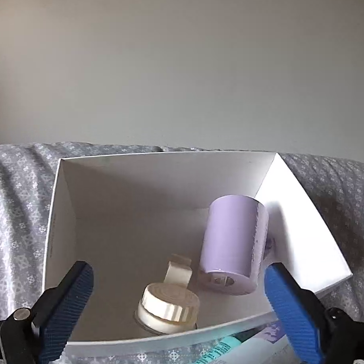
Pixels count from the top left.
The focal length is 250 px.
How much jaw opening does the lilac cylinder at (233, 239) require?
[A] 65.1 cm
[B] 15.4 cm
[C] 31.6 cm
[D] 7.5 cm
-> D
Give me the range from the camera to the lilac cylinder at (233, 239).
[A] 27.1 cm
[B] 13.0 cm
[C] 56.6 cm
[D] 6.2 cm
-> A
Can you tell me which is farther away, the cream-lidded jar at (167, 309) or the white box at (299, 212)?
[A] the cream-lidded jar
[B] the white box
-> B
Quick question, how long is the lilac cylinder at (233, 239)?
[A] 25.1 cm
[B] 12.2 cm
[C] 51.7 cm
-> B
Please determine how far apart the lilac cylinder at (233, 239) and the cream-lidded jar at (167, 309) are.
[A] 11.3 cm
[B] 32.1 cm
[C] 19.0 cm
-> A
